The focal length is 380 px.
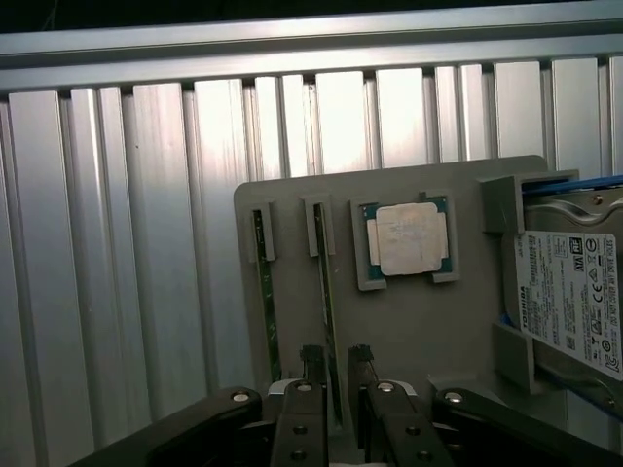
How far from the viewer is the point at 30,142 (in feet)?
0.82

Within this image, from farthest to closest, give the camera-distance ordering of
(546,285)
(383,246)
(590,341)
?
(383,246) > (546,285) > (590,341)

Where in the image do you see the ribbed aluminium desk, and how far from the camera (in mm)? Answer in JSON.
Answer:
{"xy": [117, 244], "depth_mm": 253}

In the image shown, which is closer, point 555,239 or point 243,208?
point 555,239

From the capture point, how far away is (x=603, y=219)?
160 millimetres

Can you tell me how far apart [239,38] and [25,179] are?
169 millimetres

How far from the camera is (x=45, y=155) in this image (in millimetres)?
249

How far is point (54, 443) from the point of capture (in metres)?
0.26

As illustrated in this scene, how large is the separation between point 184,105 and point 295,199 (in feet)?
0.33

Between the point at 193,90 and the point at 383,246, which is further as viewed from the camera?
the point at 193,90

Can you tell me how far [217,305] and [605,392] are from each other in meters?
0.21

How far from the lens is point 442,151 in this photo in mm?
256

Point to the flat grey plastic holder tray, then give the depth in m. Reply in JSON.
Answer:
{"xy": [409, 330], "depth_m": 0.251}

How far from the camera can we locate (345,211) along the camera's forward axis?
247mm

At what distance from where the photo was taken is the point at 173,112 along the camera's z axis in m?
0.25

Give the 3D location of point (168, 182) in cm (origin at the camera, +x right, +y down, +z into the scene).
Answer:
(-9.4, -3.7, 25.3)

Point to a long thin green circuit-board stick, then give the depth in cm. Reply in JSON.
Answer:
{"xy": [325, 283], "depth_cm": 23.0}

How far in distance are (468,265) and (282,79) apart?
174 millimetres

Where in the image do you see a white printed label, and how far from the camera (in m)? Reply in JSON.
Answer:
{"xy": [574, 301], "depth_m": 0.181}

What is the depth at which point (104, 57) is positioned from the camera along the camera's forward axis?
248 millimetres

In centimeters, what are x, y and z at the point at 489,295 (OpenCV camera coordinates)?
(11.8, 3.8, 25.2)
